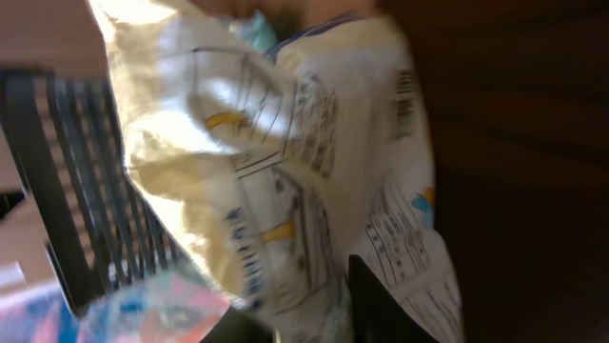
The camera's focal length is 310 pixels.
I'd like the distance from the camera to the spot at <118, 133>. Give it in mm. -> 479 millimetres, roughly.
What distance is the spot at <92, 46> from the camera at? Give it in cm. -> Around 71.2 centimetres.
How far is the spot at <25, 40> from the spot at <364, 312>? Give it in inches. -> The distance is about 35.2 inches.
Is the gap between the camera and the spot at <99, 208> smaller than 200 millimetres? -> no
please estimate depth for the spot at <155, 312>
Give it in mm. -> Close to 1002 millimetres.
